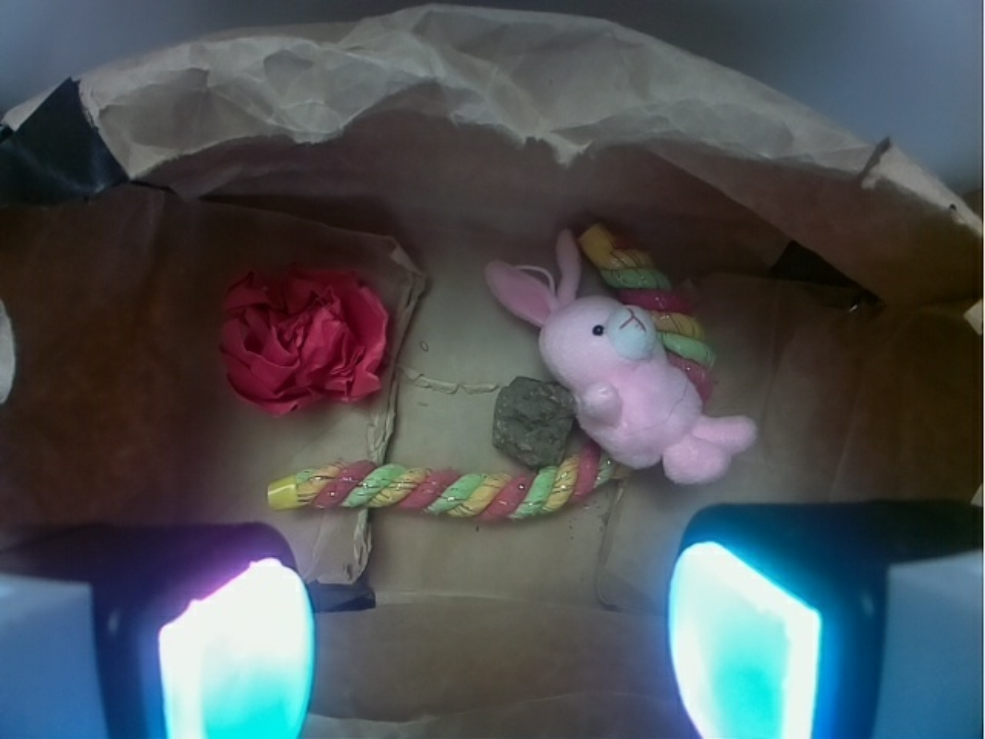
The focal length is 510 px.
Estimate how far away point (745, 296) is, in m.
0.202
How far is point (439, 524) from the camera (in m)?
0.218
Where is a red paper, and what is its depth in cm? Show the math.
Pixel: (302, 331)
Endpoints: (222, 337), (385, 347)
Apparent size = √((385 − 222)² + (347 − 337)²) = 163 px
Physical size ≈ 5.6 cm
Distance = focal length × physical size ÷ apparent size = 510 × 5.6 ÷ 163 = 17.5 cm
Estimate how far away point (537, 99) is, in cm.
9.4
